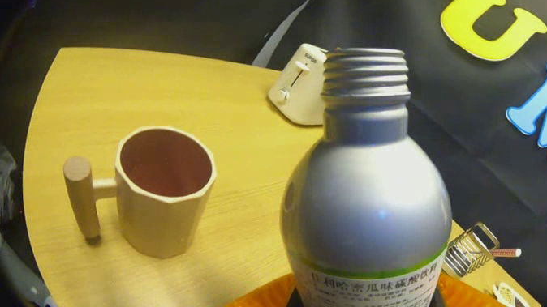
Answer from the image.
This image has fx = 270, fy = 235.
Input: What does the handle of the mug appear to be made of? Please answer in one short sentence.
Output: The handle appears to be made of wood.
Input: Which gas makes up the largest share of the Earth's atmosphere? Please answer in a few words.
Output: Nitrogen gas
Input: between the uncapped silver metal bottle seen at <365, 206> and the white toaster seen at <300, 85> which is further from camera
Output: The white toaster.
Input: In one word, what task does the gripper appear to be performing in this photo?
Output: Grasping
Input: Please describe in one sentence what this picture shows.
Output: A silver bottle with an open threaded neck stands in the foreground, with a mug and a small white toaster-like object on a light wood-toned table behind it.
